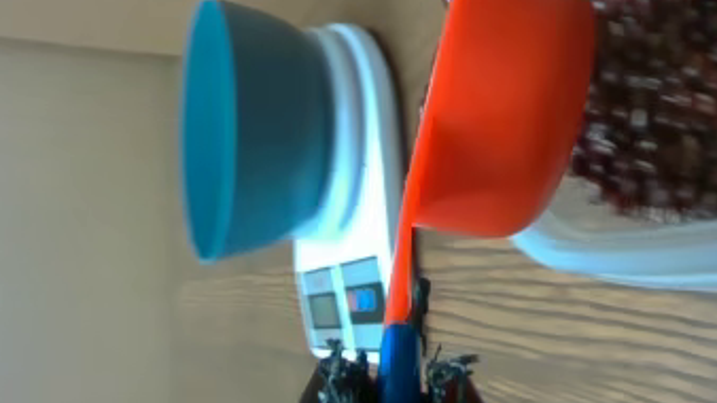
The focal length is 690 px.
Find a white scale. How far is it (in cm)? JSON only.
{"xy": [346, 238], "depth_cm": 42.8}
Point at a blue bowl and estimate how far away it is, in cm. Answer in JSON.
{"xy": [257, 83], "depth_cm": 37.0}
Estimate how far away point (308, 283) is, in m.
0.495
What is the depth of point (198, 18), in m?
0.456
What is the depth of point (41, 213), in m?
1.077
